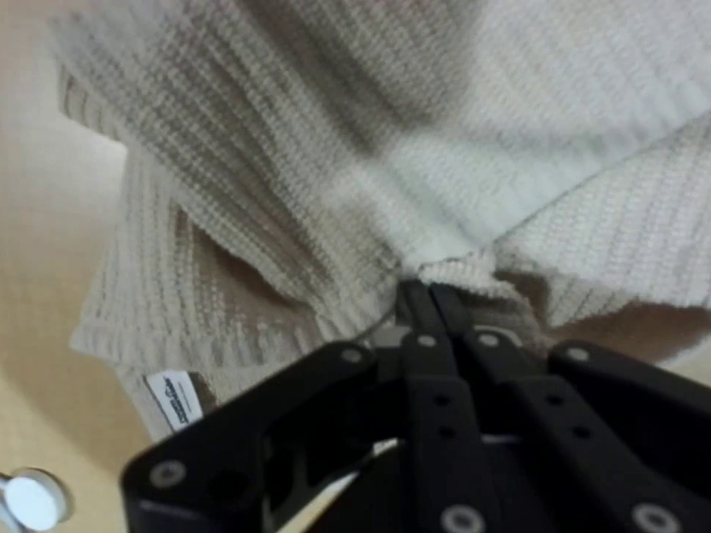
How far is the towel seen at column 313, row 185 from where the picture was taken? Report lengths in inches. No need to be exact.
I'd estimate 6 in.
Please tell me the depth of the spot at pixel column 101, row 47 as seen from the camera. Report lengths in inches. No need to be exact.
Close to 6 in.
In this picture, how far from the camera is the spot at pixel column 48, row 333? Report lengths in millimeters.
That's 220 mm.
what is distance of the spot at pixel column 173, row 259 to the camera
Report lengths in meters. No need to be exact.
Roughly 0.15 m from the viewpoint.
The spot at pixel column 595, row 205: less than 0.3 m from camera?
Yep.
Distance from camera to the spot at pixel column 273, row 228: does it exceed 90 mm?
Yep.
